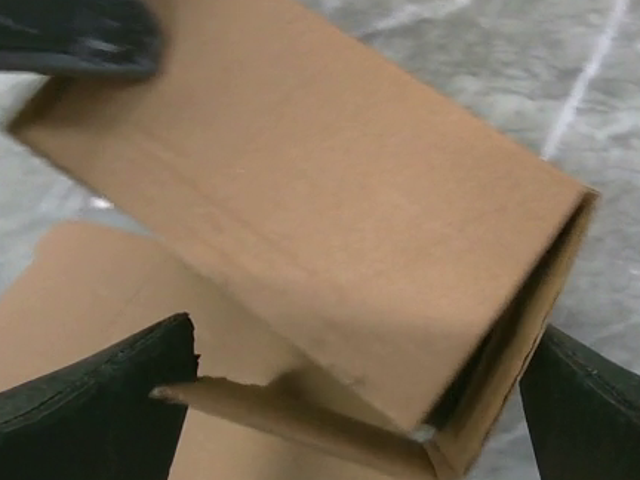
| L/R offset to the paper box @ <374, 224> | 0.5 centimeters to the right |
